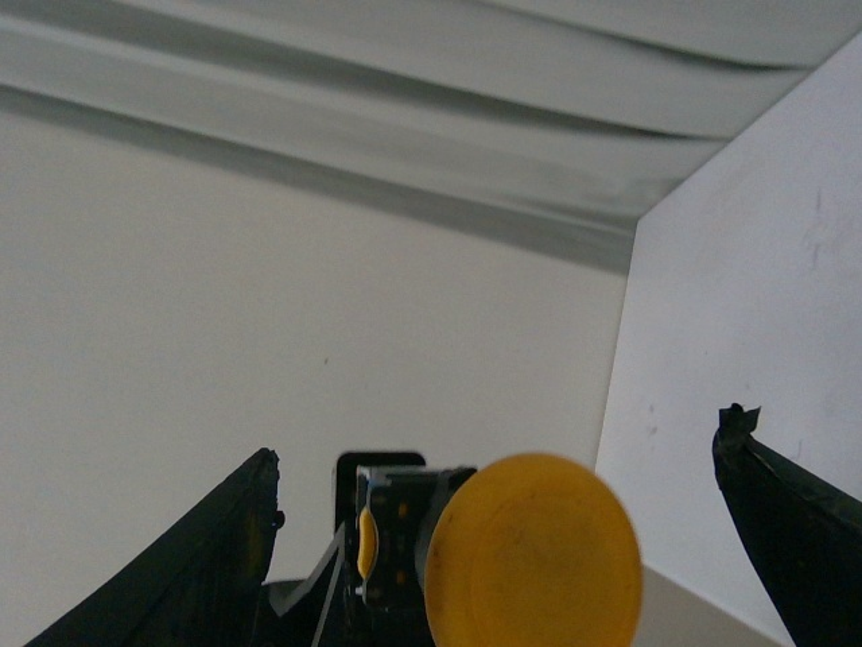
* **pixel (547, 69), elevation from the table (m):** 0.236
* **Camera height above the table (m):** 0.307
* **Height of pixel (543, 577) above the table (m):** 0.280
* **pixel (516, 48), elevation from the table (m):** 0.270
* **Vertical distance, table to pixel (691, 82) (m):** 0.097
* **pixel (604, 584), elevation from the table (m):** 0.271
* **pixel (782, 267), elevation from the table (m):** 0.000
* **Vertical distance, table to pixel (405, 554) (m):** 0.298
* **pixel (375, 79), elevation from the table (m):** 0.406
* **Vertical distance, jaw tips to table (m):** 0.291
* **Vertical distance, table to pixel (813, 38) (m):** 0.032
